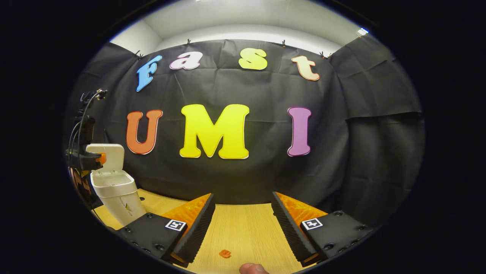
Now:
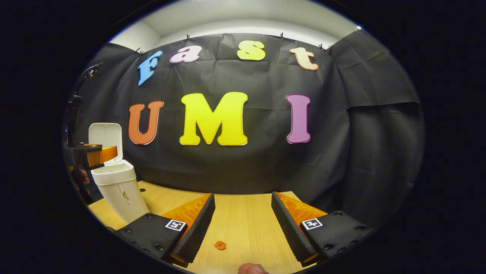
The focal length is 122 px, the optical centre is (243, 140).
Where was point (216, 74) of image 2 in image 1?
[217, 84]
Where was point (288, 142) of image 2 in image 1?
[289, 155]
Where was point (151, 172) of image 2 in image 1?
[150, 182]
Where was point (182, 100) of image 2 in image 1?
[182, 111]
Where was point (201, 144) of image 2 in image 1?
[202, 156]
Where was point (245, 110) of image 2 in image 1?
[246, 124]
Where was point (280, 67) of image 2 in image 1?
[281, 77]
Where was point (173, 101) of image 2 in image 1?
[172, 111]
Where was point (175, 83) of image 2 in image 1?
[175, 92]
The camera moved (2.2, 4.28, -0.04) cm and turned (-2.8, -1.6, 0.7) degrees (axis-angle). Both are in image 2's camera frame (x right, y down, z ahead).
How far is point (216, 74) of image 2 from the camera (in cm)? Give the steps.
Match in image 1: (217, 84)
Lens distortion: too large to triangulate
Estimated depth ≈ 57.8 cm
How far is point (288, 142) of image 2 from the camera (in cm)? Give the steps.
Match in image 1: (289, 155)
Lens distortion: small
Corrected for the turn = (289, 155) rotated by (2.8, 1.6, -0.7) degrees = (293, 149)
Shift in y = 149 - 142 = 7 px, too small to triangulate
Estimated depth ≈ 60.2 cm
